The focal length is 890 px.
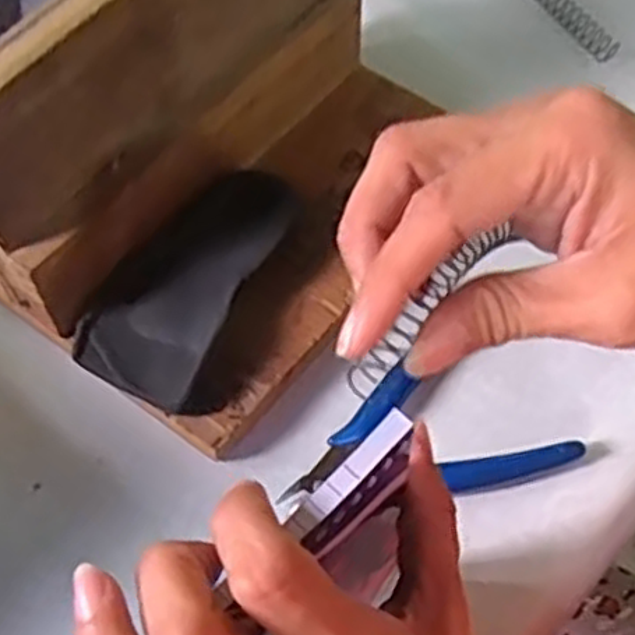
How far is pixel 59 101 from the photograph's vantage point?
340 millimetres

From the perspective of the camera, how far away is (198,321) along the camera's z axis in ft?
1.245

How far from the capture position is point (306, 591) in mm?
196

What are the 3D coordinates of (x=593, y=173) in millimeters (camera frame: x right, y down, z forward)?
(66, -33, 225)

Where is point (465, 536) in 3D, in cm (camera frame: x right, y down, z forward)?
(6.0, 9.0, 35.7)

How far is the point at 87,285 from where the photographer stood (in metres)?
0.375

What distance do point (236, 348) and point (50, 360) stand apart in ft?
0.289

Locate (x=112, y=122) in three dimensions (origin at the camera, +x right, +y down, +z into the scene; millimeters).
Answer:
(-82, -76, 366)

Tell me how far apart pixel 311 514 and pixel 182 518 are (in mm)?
162

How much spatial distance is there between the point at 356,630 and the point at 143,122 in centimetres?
24.4

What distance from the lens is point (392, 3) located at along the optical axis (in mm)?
529

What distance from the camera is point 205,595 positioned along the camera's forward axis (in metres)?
0.194

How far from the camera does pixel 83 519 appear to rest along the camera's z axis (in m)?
0.362

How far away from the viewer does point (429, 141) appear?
0.807 ft

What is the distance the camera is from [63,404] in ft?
1.283
